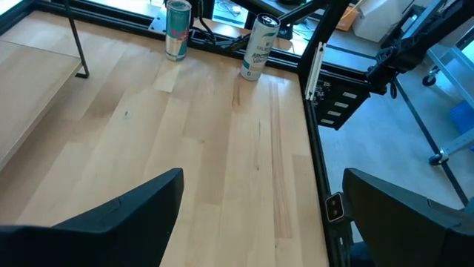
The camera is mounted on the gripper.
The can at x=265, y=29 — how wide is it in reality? 5.5 centimetres
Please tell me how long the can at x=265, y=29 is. 15.9 centimetres
